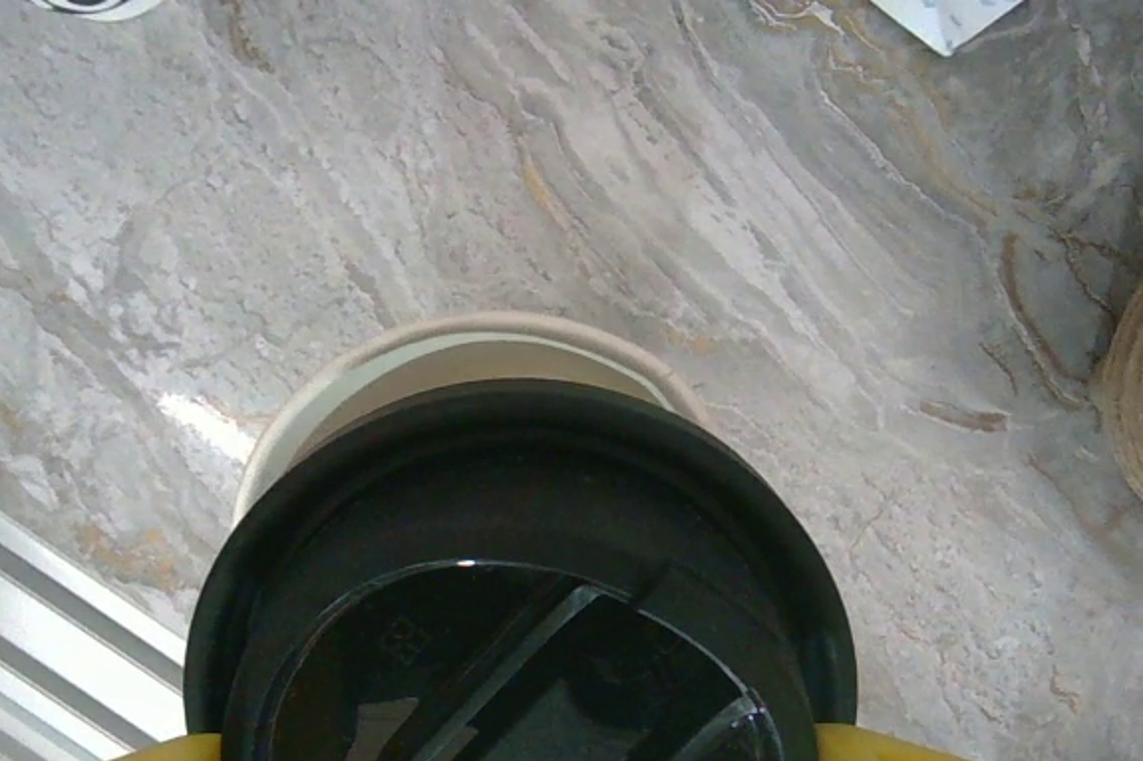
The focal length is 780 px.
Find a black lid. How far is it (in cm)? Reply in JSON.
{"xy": [521, 644], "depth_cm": 8.5}
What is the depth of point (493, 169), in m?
0.219
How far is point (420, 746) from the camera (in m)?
0.089
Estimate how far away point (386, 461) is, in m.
0.093
